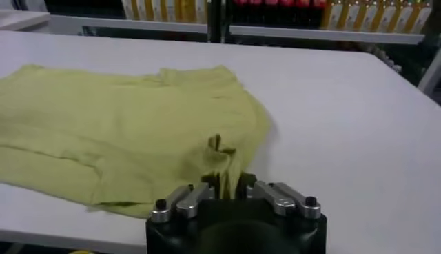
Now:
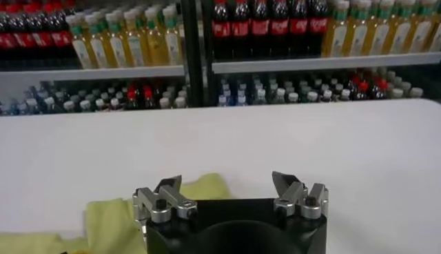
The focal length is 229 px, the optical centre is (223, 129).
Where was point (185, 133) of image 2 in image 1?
[207, 54]
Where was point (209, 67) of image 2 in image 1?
[227, 28]
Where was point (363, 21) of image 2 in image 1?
[357, 1]
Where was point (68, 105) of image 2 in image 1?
hidden
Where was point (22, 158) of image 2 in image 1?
[114, 55]
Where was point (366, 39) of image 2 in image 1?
[358, 17]
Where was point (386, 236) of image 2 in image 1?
[302, 96]
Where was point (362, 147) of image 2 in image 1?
[311, 69]
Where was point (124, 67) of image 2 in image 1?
[159, 21]
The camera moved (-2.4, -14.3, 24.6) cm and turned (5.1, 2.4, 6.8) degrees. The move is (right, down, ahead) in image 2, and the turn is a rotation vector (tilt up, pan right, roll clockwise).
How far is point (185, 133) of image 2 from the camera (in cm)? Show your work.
In image 1: (207, 54)
Lens distortion: small
Corrected for the turn = (207, 54) rotated by (-5.1, -2.4, -6.8) degrees = (190, 79)
Shift in y = 79 - 133 = -54 px
Pixels from centre = 79 - 129 = -50 px
Depth = (focal length * move down - pixels from centre * move ahead) / shift = (229 * (-14.3) - (-50) * 24.6) / (-54) = (-3274.7 - (-1230)) / (-54) = -2044.7 / (-54) = 37.9 cm
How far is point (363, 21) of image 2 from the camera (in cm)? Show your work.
In image 1: (357, 1)
Lens distortion: small
Corrected for the turn = (357, 1) rotated by (-5.1, -2.4, -6.8) degrees = (325, 16)
Shift in x = 325 - 363 = -38 px
Pixels from centre = 325 - 223 = 102 px
Depth = (focal length * move right - pixels from centre * move ahead) / shift = (229 * (-2.4) - 102 * 24.6) / (-38) = (-549.6 - 2509.2) / (-38) = -3058.8 / (-38) = 80.5 cm
